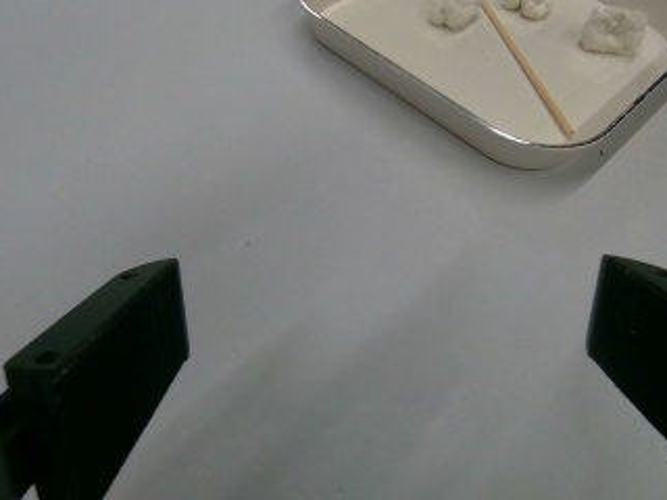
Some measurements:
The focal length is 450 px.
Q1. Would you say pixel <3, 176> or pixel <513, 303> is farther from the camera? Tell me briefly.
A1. Pixel <3, 176> is more distant.

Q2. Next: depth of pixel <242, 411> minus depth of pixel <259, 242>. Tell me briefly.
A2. Just about -0.03 m.

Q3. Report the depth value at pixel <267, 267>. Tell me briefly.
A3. Somewhere near 0.15 m.

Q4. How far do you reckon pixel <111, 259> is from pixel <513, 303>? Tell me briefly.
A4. About 0.13 m.

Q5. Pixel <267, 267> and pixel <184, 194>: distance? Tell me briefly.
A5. Just about 0.04 m.

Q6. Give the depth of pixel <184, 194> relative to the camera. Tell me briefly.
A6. About 0.16 m from the camera.

